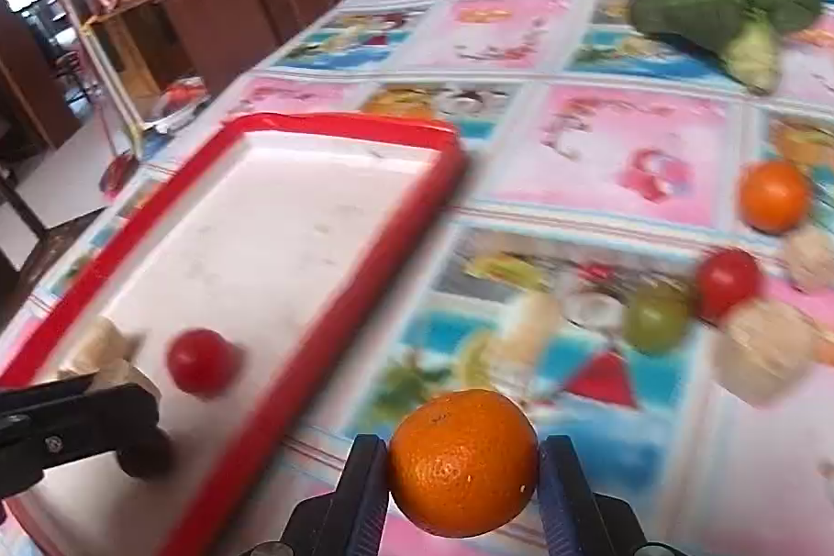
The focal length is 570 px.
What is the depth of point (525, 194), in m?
0.294
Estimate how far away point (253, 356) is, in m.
0.260
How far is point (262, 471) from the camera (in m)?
0.220
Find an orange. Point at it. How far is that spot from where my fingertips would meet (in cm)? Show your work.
Where the fingertips would meet: pixel (460, 459), depth: about 12.9 cm
Orange: pixel (463, 461), depth: about 10.8 cm
Forward = object depth - fingertip depth = 10.8 - 12.9 = -2.1 cm
Right of the fingertips: about 0.0 cm
Down from the fingertips: about -0.6 cm
Straight-line distance = sqrt(forward^2 + right^2 + down^2) = sqrt((-2.1)^2 + 0.0^2 + (-0.6)^2) = 2.2 cm
